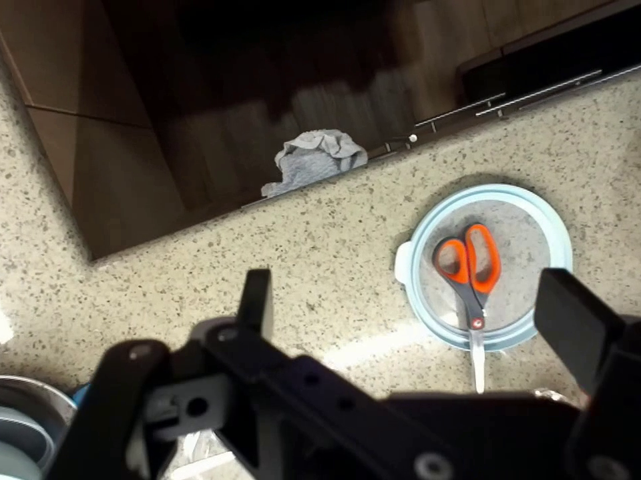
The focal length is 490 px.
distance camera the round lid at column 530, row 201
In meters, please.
0.530 meters
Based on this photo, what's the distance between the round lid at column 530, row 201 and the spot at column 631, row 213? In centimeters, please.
12.9 centimeters
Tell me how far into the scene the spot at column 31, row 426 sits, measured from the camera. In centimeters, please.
45.0 centimeters
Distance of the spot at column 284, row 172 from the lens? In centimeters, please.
60.0 centimeters
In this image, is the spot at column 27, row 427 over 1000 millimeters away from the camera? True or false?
false
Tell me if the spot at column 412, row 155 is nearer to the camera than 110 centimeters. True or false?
true
